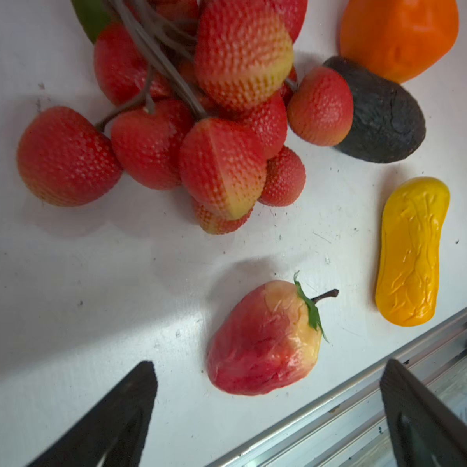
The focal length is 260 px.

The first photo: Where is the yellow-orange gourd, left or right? right
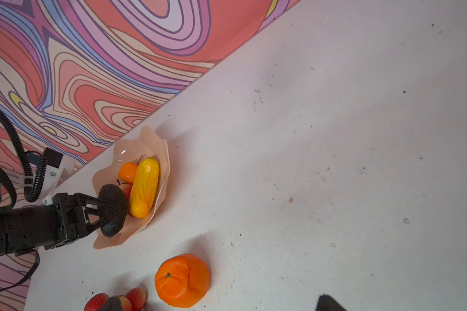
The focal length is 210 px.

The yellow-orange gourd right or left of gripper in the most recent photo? left
